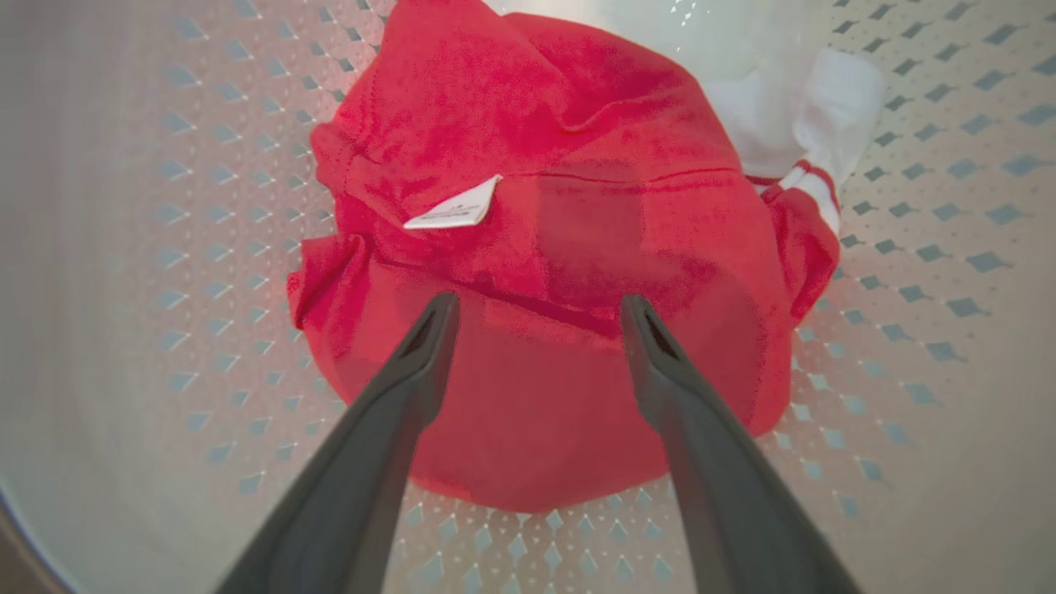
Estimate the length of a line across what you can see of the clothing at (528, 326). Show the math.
True span ≈ 19.8 cm
Endpoints: (468, 499), (629, 42)
Span in the image = √((629 − 468)² + (499 − 42)²) = 485 px
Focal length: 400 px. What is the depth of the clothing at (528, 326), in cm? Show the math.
Depth = focal length × true span / span in the image = 400 × 19.8 / 485 = 16.3 cm
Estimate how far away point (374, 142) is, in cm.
16.4
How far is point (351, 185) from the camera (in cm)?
15.9
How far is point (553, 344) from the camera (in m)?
0.153
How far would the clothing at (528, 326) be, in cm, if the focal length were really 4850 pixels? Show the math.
Depth = focal length × true span / span in the image = 4850 × 19.8 / 485 = 198.0 cm
